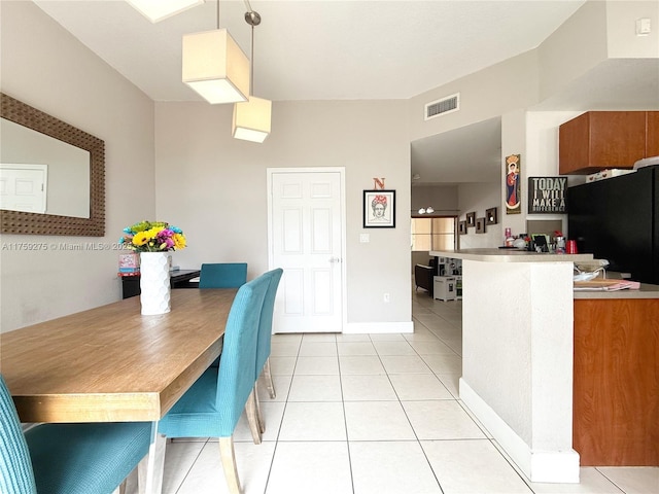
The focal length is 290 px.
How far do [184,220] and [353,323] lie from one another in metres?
2.45

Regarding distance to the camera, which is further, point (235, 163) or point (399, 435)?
point (235, 163)

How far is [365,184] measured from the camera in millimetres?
3533

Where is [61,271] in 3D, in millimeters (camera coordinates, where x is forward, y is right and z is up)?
(2248, -2116, -191)

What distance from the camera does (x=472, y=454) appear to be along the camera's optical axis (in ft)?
5.00

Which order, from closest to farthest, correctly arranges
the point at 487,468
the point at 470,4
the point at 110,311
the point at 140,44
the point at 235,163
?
the point at 487,468
the point at 110,311
the point at 470,4
the point at 140,44
the point at 235,163

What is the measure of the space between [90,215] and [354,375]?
2.70m

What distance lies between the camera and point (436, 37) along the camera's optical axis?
2.42 m

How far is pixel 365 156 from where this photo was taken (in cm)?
353

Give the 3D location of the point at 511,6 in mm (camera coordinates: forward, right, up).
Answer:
(2105, 1343, 1776)

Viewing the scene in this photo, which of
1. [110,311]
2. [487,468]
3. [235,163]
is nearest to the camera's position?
[487,468]

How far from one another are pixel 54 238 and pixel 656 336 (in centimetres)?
381

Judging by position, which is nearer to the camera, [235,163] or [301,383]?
[301,383]

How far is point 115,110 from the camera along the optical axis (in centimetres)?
285

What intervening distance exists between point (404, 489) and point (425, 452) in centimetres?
29

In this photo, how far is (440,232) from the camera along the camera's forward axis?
346 inches

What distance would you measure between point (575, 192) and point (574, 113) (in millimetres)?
762

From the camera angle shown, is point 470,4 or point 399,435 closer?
point 399,435

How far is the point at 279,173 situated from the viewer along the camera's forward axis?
3523mm

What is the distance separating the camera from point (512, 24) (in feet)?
7.48

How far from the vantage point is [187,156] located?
3.50 m

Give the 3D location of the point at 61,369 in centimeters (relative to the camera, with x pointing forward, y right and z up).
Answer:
(89, -84, -38)

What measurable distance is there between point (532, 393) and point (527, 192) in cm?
193
